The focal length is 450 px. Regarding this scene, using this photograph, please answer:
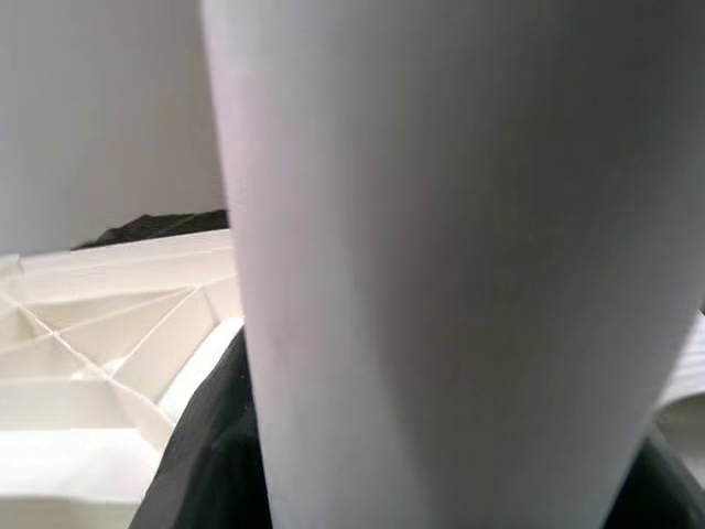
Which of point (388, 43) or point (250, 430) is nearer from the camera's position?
point (388, 43)

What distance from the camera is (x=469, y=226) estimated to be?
0.045 m

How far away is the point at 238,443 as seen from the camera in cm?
6.2

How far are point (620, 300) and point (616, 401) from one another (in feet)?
0.048

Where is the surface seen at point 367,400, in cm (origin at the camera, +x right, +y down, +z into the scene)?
(0.2, 1.7, 5.5)

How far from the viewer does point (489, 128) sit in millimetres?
42

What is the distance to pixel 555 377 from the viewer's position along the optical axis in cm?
5.1

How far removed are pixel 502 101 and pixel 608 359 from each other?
3.2cm

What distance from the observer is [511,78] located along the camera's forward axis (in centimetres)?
4.1

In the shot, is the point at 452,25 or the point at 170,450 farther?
the point at 170,450

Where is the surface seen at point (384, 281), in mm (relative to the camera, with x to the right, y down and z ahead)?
(4, 2, 49)

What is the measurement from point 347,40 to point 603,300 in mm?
38

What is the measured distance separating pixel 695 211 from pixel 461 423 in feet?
0.113

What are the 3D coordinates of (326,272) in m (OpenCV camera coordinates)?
(-0.003, 0.002, 0.050)

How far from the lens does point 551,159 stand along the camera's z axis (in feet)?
0.141

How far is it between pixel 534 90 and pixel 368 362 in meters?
0.034

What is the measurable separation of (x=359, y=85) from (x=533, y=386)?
0.126 feet

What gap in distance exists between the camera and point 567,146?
43mm

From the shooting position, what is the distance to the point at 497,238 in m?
0.045

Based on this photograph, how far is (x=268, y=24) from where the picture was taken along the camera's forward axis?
4.3 centimetres
